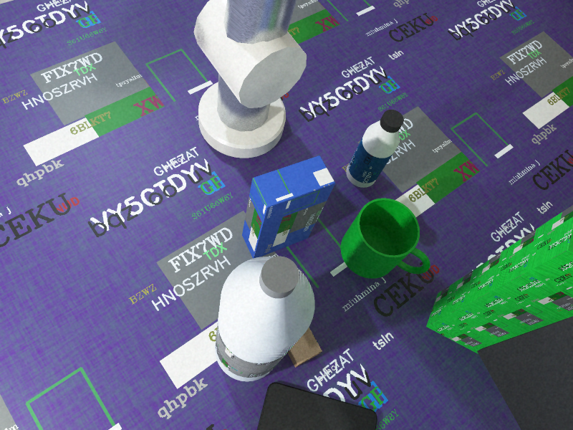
Q: what depth is the surface at [485, 335] at
A: 25.3 inches
Q: How far into the scene is the bottle at [375, 150], counting from the camera?
A: 27.5 inches
Q: The mug at [384, 236]: less than 22 inches from camera? (yes/no)
A: no
Q: How far is the box at [286, 206] from me, looking through this camera?
A: 22.8 inches
Q: Along the viewing direction, how far away is the surface at [464, 261]?
A: 30.1 inches
Q: Distance of the surface at [71, 85] from the lens?
A: 31.2 inches
